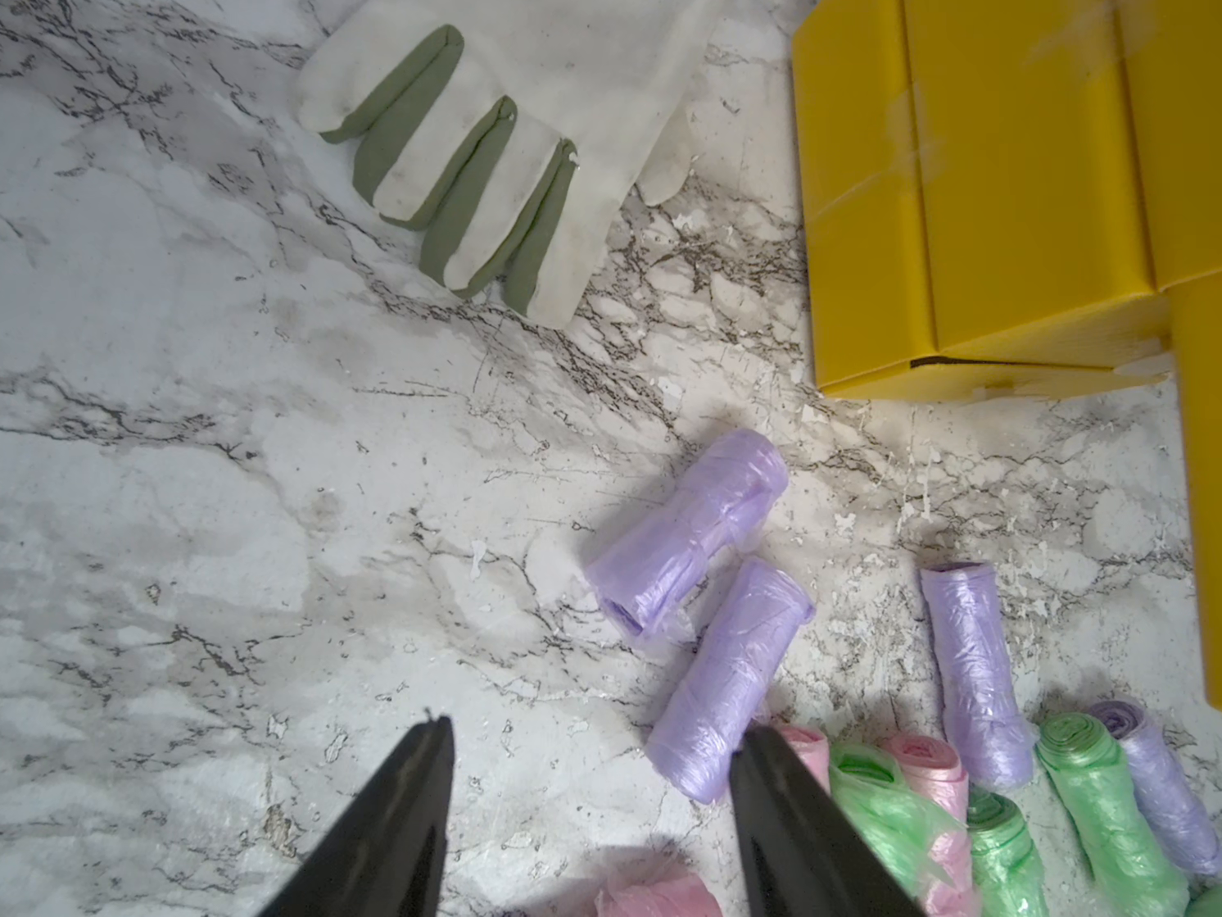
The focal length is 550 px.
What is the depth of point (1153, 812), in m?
0.328
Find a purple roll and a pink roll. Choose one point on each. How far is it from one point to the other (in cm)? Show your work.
Purple roll: at (713, 703), depth: about 23.6 cm
Pink roll: at (932, 768), depth: about 26.8 cm
Offset across the image: about 12.3 cm
Depth offset = 26.8 - 23.6 = 3.2 cm
Straight-line distance = sqrt(offset across the image^2 + depth offset^2) = sqrt(12.3^2 + 3.2^2) = 12.7 cm
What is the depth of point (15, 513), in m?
0.190
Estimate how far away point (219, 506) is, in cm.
21.0
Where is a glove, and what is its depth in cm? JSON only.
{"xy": [506, 74], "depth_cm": 26.0}
